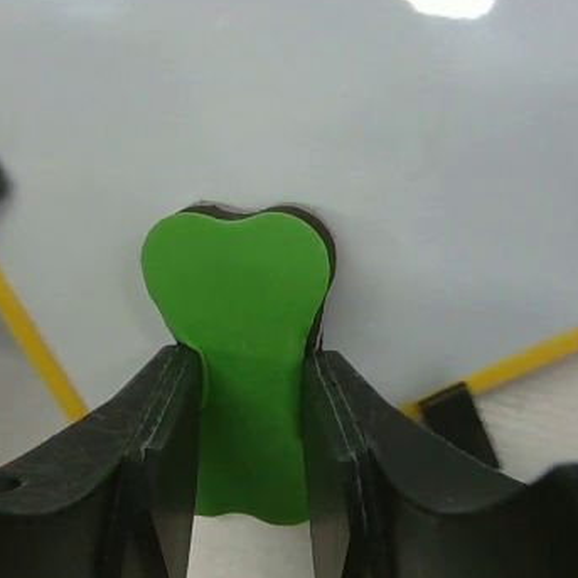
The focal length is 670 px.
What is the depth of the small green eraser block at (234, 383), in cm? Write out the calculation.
Physical span ≈ 6.5 cm
Endpoints: (232, 512), (238, 215)
Span in pixels = √((238 − 232)² + (512 − 215)²) = 297 px
Distance = focal length × physical span ÷ span in pixels = 670 × 6.5 ÷ 297 = 14.7 cm
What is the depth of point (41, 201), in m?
0.147
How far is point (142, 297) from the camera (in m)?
0.153
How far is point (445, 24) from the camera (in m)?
0.143
